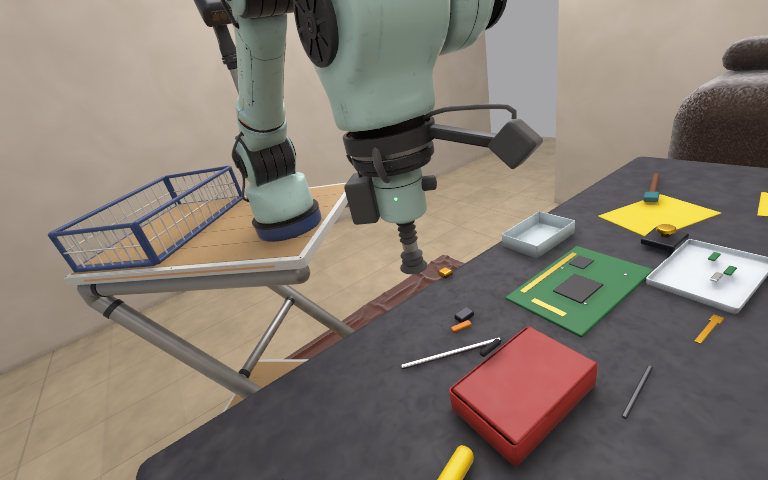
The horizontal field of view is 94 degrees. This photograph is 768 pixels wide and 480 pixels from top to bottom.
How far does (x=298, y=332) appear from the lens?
2.083 meters

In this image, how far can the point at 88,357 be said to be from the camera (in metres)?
2.281

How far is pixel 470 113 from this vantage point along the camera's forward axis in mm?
3898

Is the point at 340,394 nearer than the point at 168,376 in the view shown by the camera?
Yes

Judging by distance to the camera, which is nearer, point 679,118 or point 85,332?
point 679,118

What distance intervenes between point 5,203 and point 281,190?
2313mm

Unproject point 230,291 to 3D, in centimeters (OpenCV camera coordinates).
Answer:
(-113.0, 37.9, 265.0)

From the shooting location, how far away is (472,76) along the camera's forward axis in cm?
376.5

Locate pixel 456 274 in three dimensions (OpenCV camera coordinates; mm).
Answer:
(202, 96, 1002)

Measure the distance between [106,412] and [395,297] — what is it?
63.48 inches

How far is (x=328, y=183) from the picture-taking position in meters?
3.198

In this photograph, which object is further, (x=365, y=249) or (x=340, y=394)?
(x=365, y=249)

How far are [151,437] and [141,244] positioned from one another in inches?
50.29

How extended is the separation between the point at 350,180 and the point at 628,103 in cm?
250.2

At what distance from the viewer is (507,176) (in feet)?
11.574

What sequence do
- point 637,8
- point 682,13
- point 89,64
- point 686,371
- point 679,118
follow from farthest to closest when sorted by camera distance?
point 89,64 → point 637,8 → point 682,13 → point 679,118 → point 686,371

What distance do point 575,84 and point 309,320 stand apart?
2.274 metres

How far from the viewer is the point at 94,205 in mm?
2320

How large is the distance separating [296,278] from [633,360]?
0.679m

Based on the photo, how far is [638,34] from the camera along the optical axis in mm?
1974

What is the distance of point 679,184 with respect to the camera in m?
1.194

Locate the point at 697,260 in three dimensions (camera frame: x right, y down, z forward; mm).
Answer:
(742, 49, 852)

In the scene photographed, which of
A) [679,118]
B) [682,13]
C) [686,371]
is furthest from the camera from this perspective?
[682,13]
